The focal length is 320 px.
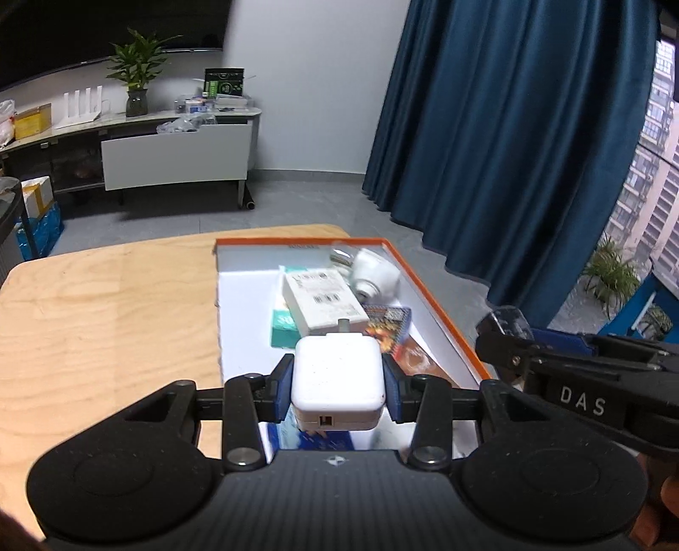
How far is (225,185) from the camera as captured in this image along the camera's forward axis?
1561 mm

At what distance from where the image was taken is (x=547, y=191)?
2.815ft

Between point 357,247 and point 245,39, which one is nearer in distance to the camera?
point 357,247

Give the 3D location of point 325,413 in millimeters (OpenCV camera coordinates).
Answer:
(-5, 51, 123)

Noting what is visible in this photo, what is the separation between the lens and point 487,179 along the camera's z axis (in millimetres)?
1053

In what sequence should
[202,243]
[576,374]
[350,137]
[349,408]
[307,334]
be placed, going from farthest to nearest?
[350,137] > [202,243] > [307,334] > [349,408] > [576,374]

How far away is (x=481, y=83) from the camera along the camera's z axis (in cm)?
97.4

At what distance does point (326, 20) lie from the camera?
118.8 cm

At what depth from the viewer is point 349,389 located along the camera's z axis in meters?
0.126

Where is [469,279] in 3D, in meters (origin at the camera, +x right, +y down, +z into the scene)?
(0.561, -0.048, 1.281)

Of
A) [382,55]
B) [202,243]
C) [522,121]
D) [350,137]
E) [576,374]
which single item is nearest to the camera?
[576,374]

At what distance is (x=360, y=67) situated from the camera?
55.75 inches

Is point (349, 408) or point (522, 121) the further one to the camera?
point (522, 121)

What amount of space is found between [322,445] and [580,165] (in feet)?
3.551

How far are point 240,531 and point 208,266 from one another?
1.296ft

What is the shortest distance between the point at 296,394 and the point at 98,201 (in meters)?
1.705

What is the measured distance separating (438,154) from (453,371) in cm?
129.2

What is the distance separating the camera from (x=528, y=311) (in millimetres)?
942

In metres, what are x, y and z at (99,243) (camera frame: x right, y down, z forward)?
(-0.952, -0.184, 0.990)

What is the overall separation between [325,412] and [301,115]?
5.711 ft

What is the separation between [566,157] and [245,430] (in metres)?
1.121

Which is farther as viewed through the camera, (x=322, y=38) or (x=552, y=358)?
(x=322, y=38)

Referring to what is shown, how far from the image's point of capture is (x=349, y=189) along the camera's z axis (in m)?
1.850
